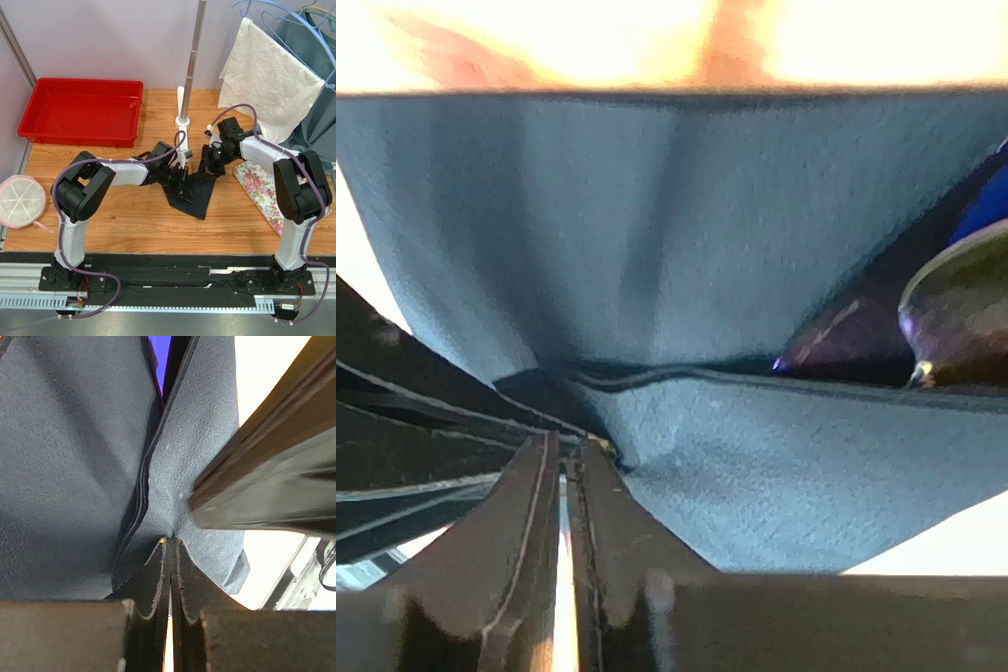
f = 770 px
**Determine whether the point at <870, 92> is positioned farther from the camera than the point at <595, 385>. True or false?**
False

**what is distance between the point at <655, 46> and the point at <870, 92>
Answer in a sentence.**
From the point at <655, 46> to the point at <870, 92> it is 38mm.

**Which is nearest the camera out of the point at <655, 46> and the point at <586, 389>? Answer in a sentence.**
Of the point at <586, 389> and the point at <655, 46>, the one nearer the lens is the point at <655, 46>.

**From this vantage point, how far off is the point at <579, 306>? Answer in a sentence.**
In camera coordinates, the point at <579, 306> has a depth of 184mm.

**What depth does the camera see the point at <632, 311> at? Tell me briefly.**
The camera is separated from the point at <632, 311> by 174mm.

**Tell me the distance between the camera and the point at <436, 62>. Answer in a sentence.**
Looking through the camera, the point at <436, 62> is about 168mm away.

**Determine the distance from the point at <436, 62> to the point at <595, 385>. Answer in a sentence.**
The straight-line distance between the point at <436, 62> and the point at <595, 385> is 84mm.

